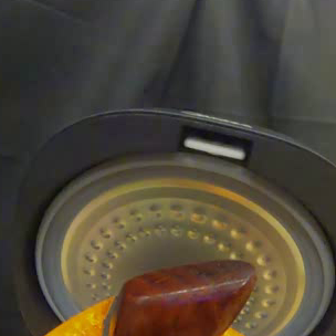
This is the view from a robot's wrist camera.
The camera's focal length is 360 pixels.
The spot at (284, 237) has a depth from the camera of seventeen centimetres.
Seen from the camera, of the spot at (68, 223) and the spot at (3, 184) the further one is the spot at (3, 184).
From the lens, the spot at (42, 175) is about nineteen centimetres away.
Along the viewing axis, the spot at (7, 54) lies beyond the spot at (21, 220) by fifty-one centimetres.
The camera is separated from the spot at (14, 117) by seventy-six centimetres.
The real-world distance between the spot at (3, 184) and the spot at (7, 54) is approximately thirty-four centimetres.
